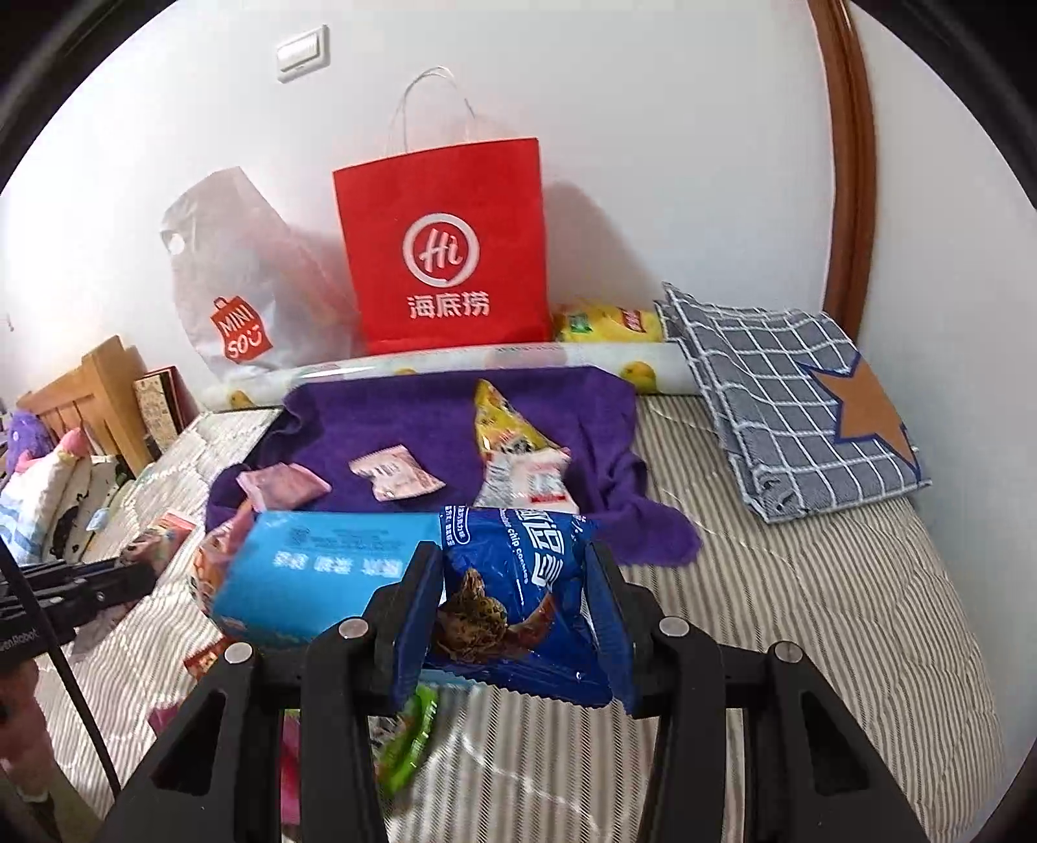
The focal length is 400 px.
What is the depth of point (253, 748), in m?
0.044
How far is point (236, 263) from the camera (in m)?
0.347
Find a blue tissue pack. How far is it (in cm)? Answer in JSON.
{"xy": [304, 572], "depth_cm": 18.5}
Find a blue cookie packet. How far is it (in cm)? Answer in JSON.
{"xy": [512, 628], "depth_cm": 10.0}
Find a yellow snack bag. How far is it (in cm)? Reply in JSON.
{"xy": [502, 428], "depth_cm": 31.0}
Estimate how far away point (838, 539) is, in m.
0.237
